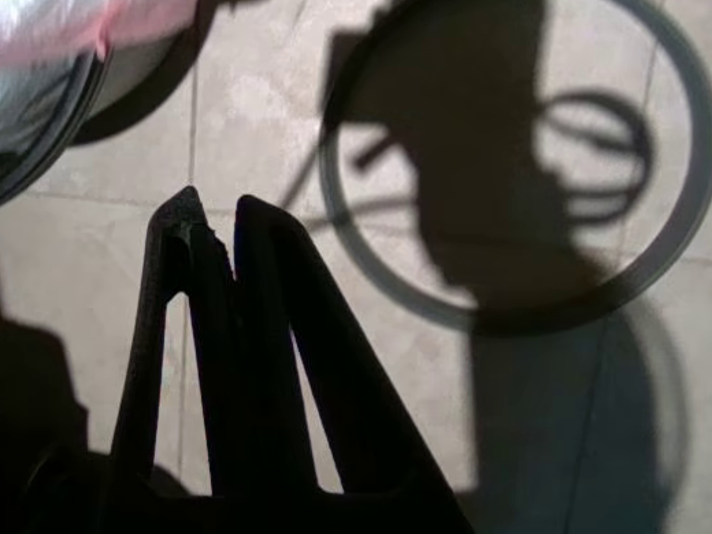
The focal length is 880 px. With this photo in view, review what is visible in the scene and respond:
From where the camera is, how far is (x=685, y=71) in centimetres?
56.8

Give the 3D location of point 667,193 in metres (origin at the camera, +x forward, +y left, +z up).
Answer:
(0.595, -0.186, 0.046)

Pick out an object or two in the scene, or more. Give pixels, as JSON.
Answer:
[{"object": "hoop", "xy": [707, 130]}]

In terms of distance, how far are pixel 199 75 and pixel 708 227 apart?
1.113ft

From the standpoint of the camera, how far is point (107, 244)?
0.646 metres

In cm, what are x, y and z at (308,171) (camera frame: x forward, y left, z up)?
(61.2, 3.5, 6.6)

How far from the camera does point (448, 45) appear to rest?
588 millimetres

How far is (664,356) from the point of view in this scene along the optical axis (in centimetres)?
62.1

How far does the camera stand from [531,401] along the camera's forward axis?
0.648m

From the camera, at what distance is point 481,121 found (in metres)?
0.600

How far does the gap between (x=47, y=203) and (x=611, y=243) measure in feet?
1.298

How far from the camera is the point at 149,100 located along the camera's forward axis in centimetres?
62.0

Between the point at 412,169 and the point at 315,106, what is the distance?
0.255 ft

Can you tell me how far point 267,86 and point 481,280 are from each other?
0.195m

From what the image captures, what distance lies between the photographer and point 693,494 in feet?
2.137
